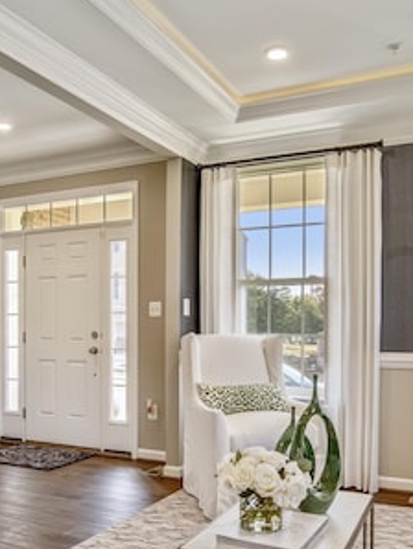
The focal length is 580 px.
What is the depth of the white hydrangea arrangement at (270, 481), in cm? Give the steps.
Edges: (219, 465), (310, 487)
Actual size ≈ 28.9 cm
Size in pixels = √((310 − 219)² + (487 − 465)²) = 94 px
Distance from the camera = focal length × actual size / size in pixels = 580 × 28.9 / 94 = 178.3 cm
